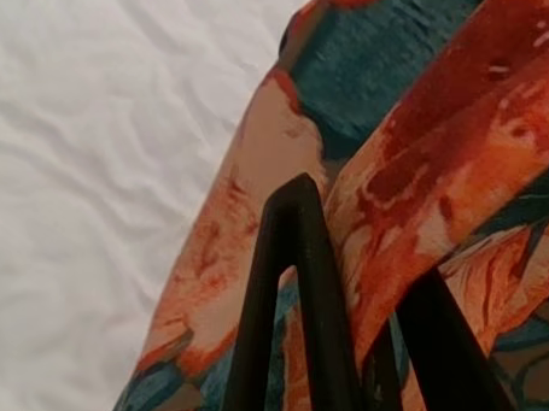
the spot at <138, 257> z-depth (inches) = 24
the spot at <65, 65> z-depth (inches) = 28
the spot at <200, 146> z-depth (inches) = 27
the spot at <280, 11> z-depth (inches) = 32
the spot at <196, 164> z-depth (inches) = 27
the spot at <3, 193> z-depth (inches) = 24
